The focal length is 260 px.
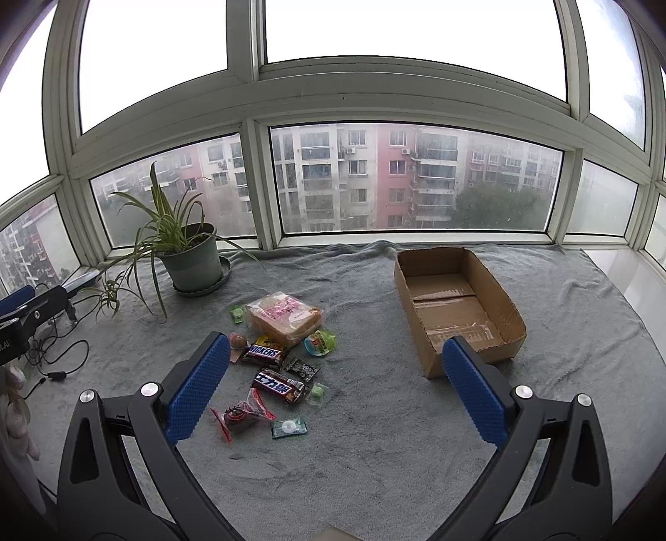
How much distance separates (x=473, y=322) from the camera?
0.395 meters

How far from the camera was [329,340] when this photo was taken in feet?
1.236

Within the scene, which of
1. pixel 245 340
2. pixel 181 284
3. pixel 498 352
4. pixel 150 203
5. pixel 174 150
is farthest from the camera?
pixel 150 203

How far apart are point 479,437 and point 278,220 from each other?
604mm

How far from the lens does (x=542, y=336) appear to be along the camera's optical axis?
33.9cm

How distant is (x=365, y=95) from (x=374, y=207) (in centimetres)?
27.7

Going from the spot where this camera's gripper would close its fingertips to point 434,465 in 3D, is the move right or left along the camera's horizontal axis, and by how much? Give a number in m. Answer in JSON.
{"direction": "right", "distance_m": 0.115}

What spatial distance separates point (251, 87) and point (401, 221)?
47.2cm

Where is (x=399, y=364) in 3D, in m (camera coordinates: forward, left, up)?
(0.345, -0.095, -0.148)

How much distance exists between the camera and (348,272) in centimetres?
54.6

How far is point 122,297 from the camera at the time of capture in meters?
0.490

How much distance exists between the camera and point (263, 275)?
0.551 meters

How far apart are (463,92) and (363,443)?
0.621m

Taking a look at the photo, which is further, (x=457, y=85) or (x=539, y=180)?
(x=539, y=180)

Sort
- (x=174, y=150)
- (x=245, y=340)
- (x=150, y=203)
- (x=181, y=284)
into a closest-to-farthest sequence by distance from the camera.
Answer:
(x=245, y=340) → (x=181, y=284) → (x=174, y=150) → (x=150, y=203)

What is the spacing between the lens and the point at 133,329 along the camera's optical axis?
0.403 meters

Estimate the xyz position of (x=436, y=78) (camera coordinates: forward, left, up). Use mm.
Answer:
(378, -200, 363)

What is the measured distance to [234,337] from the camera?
14.98 inches

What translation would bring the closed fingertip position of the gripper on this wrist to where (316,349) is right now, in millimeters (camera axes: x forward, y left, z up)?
(235, 27, -92)

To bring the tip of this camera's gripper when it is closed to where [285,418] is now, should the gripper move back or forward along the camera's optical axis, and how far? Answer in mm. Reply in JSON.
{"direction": "forward", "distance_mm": 152}

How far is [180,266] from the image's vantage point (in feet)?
1.456

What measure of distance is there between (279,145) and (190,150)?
0.235m

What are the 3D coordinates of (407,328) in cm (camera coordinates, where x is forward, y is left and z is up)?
(40.5, -12.0, -10.8)

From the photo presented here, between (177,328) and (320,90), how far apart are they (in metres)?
0.528

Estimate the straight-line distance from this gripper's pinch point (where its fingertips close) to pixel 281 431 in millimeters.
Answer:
228

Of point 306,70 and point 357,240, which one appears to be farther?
point 357,240

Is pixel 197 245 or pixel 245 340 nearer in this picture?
pixel 245 340
